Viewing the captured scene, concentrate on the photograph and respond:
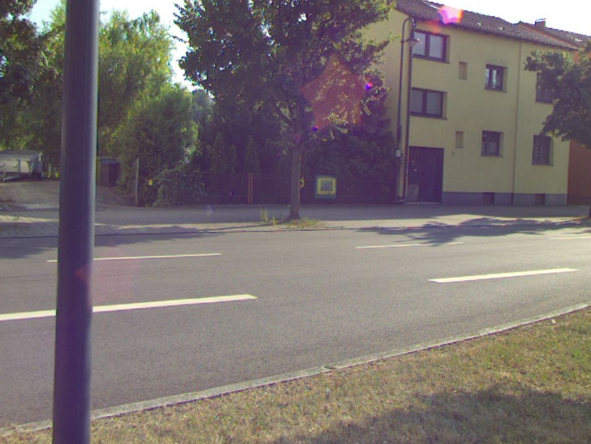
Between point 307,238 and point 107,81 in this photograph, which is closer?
point 307,238

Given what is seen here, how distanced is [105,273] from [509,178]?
24111 millimetres

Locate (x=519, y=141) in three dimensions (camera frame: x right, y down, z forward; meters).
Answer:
(9.98, -3.48, 29.15)

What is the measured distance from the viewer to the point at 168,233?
43.6 feet

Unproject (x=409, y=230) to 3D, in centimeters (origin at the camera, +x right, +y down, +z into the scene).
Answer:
(276, 17, 1590)

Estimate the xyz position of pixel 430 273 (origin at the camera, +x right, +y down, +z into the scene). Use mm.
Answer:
(1898, 688, 9351)

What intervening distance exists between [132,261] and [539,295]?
5.57 meters

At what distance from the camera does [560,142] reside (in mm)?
30935

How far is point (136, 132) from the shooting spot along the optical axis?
73.4ft

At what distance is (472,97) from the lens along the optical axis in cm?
2722

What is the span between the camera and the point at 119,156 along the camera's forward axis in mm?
22538

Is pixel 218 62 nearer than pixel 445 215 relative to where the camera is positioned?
Yes

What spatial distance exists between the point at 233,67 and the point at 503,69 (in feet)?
49.1

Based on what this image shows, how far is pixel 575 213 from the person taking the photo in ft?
78.3

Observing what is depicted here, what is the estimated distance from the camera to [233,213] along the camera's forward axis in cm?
1787

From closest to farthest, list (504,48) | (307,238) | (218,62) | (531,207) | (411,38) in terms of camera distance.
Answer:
(307,238)
(218,62)
(411,38)
(531,207)
(504,48)

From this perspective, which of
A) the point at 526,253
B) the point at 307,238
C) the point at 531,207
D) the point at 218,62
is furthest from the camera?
the point at 531,207

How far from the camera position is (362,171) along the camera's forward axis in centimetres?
2440

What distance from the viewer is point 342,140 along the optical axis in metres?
24.3

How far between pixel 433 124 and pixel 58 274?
2043cm

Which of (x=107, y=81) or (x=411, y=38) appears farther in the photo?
(x=107, y=81)

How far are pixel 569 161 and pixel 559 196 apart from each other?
4.06 meters

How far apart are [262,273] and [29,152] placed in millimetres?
18501
